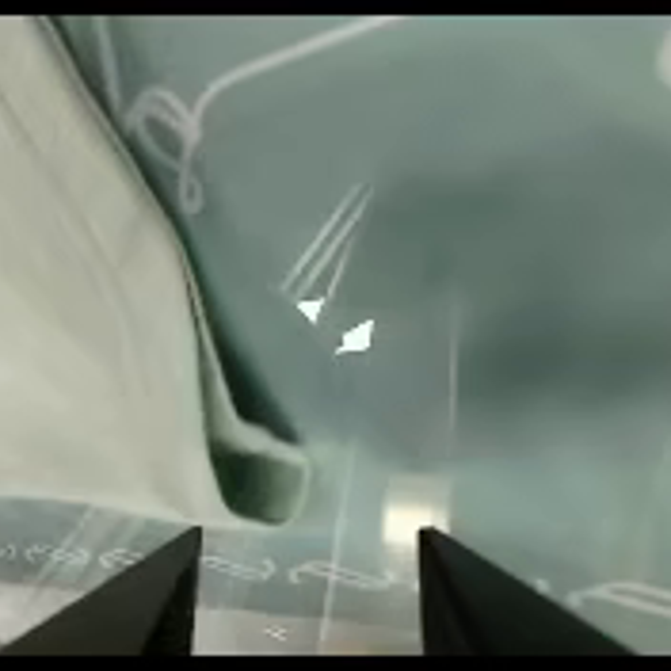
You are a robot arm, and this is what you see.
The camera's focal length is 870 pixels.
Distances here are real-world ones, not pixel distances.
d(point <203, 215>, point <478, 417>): 7 cm.
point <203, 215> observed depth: 17 cm.
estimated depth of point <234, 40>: 14 cm.
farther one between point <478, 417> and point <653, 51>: Point <478, 417>.
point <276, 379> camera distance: 19 cm.
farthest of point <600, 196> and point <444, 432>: Point <444, 432>.
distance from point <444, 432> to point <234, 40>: 9 cm.
